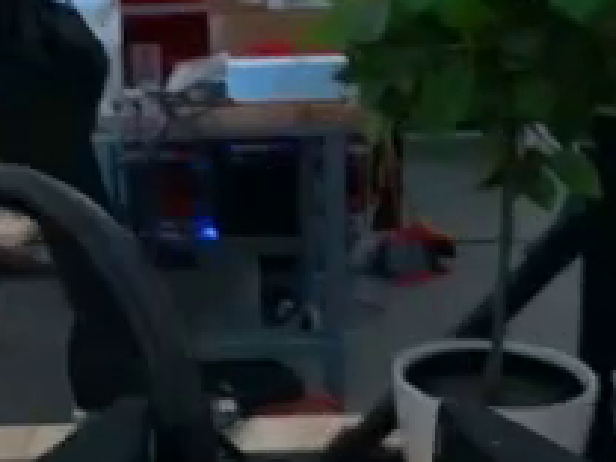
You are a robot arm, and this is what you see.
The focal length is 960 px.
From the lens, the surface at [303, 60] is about 253 centimeters away.
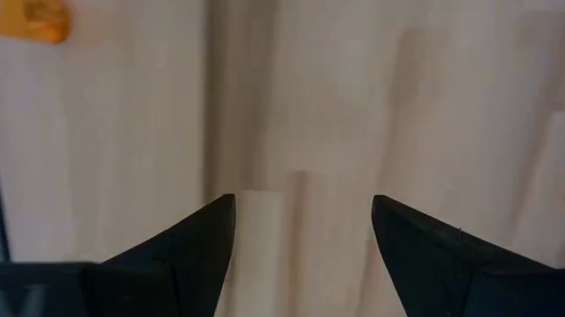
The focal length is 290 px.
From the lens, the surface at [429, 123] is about 27 centimeters away.
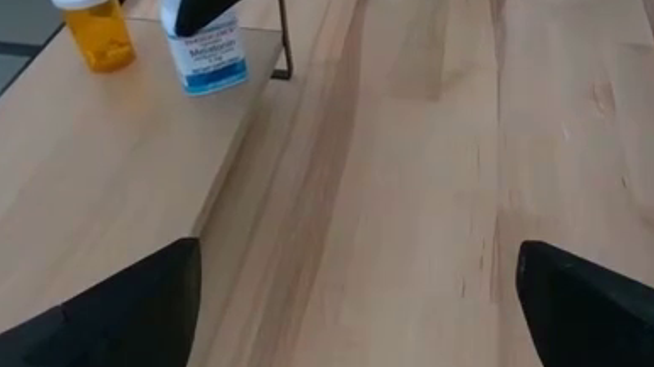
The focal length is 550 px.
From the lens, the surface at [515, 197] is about 39 centimeters away.
